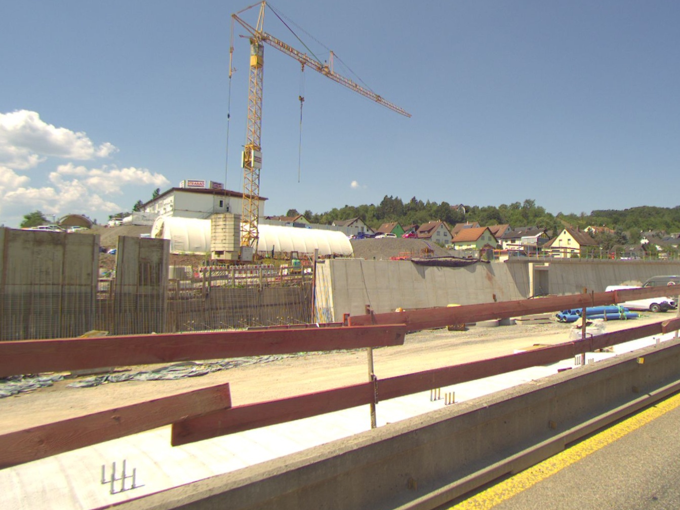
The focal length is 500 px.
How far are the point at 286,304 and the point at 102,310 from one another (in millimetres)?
11480

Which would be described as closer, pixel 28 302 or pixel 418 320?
pixel 28 302

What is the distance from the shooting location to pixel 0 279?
79.5 feet

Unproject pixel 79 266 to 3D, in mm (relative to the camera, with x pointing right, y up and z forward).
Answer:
(-13000, -546, 26195)

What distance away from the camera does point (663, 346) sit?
1352 cm

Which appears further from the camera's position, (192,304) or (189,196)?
(189,196)

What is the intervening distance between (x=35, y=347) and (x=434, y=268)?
2672 cm

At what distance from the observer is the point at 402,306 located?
36.0m

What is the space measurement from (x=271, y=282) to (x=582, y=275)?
120 feet

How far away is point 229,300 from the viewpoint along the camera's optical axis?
3253cm

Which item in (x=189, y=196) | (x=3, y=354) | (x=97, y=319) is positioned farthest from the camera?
(x=189, y=196)

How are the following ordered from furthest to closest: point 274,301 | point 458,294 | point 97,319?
1. point 458,294
2. point 274,301
3. point 97,319

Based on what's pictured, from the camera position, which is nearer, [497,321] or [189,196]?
[497,321]

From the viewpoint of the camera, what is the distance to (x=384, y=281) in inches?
1415

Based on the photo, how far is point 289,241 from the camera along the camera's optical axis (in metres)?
67.6

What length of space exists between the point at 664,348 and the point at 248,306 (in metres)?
24.9

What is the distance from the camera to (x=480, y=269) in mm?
42892

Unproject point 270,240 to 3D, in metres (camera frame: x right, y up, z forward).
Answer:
(-8.94, 1.79, 65.98)

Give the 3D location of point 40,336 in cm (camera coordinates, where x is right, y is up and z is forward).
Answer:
(-1420, -371, 2512)

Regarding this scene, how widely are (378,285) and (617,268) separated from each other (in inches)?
1582

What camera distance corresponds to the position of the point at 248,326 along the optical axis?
33.3 meters

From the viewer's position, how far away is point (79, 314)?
85.7 ft

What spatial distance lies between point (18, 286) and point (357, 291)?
18.8 m
